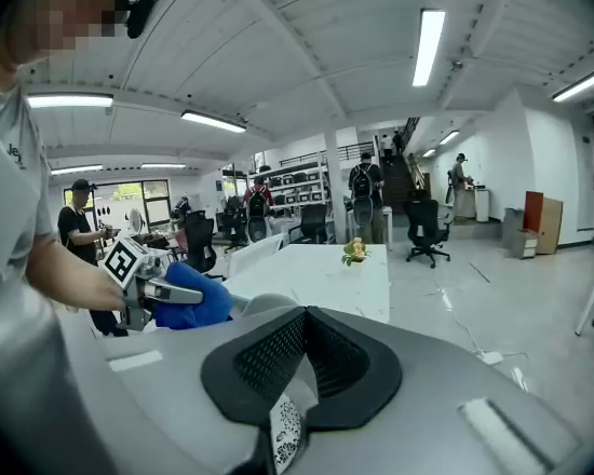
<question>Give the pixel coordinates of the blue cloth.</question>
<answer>column 202, row 300</answer>
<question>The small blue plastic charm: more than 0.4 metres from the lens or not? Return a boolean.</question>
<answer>I can't find the small blue plastic charm in this picture.</answer>
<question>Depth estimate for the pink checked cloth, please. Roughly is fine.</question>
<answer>The camera can't see the pink checked cloth from here.</answer>
